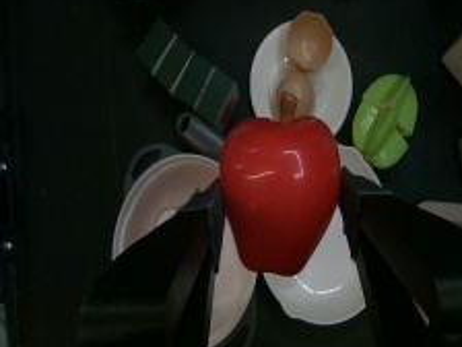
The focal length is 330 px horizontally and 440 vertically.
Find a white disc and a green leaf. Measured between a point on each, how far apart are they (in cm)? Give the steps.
White disc: pixel (312, 296), depth ≈ 28.4 cm
Green leaf: pixel (386, 108), depth ≈ 30.4 cm
Offset across the image ≈ 14.5 cm
Depth offset = 30.4 - 28.4 = 2.0 cm
Total distance = sqrt(offset across the image^2 + depth offset^2) = sqrt(14.5^2 + 2.0^2) = 14.6 cm
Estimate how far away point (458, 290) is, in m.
0.07
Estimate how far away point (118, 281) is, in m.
0.08
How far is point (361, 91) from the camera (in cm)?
32.3
